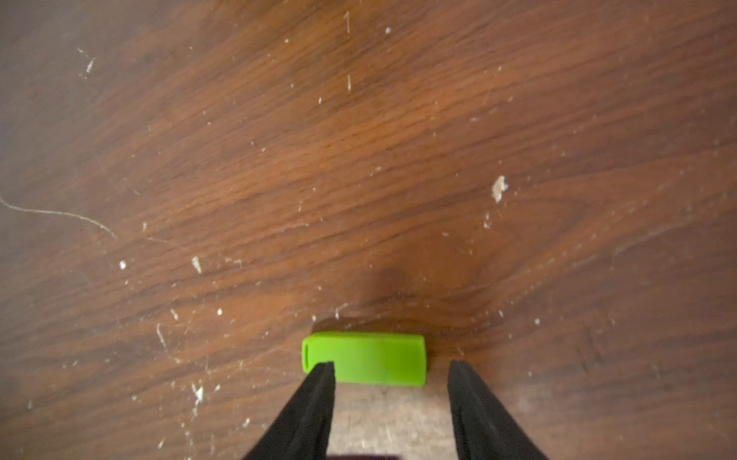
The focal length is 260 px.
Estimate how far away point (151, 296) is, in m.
0.16
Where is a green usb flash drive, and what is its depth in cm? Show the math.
Pixel: (377, 358)
Opposite edges: (302, 355), (426, 360)
Size in pixels = sqrt((426 - 302)**2 + (360 - 355)**2) = 124 px
True size ~ 5.9 cm
Depth = focal length * true size / size in pixels = 260 * 5.9 / 124 = 12.4 cm
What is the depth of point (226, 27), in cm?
16.4
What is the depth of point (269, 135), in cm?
15.0
